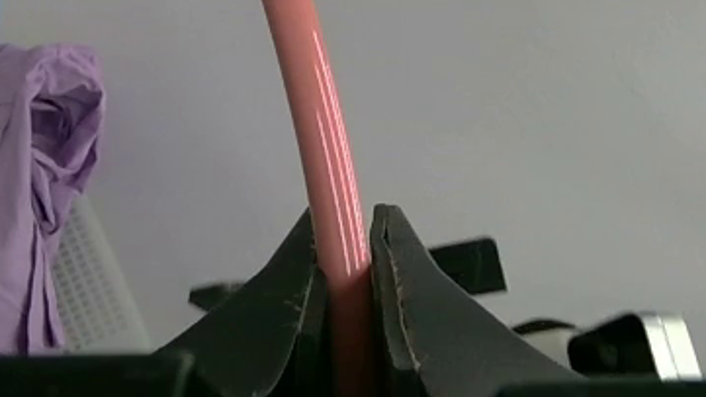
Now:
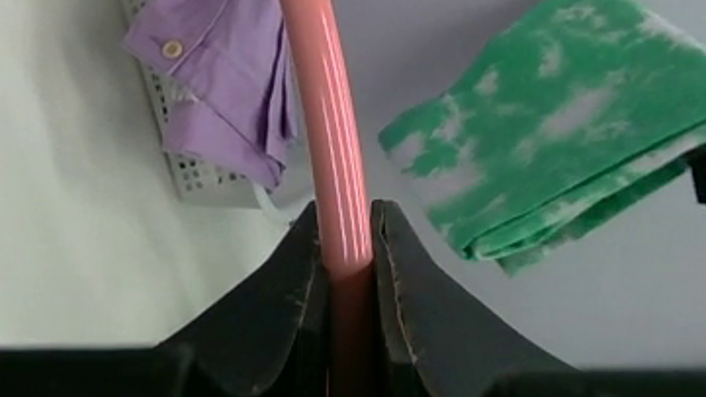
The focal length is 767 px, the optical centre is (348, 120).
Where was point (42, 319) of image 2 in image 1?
out of view
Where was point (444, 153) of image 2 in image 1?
hidden
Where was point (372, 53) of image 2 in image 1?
[151, 241]
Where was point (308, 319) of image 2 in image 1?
on the gripper
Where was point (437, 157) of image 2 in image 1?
hidden
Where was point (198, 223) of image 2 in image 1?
out of view
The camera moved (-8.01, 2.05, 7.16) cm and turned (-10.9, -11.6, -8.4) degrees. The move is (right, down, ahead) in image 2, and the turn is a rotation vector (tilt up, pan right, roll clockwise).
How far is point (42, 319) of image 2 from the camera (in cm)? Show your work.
Same point in image 1: out of view, so can't triangulate
Depth ≈ 52.3 cm
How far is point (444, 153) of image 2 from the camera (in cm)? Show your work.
Same point in image 1: hidden, so can't triangulate
Depth ≈ 75.3 cm
